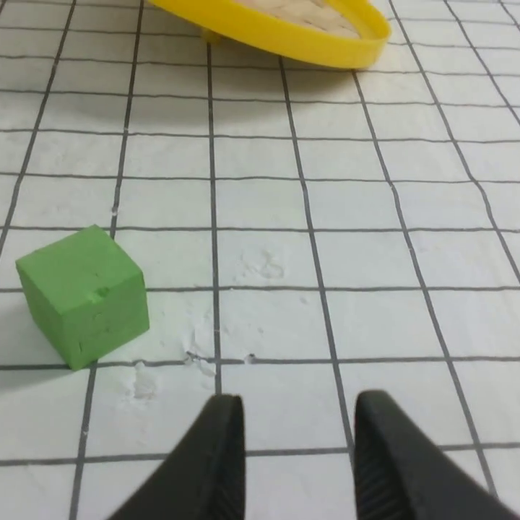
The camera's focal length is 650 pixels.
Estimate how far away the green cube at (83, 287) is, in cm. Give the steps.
Physical size ≈ 4.7 cm
Endpoints: (61, 239), (113, 349)
Size in pixels = √((113 - 61)² + (349 - 239)²) = 122 px
Distance from the camera = focal length · physical size / size in pixels = 650 · 4.7 / 122 = 25.0 cm
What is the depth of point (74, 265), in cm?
24.2
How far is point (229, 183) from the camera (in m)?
0.340
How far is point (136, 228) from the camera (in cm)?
31.1
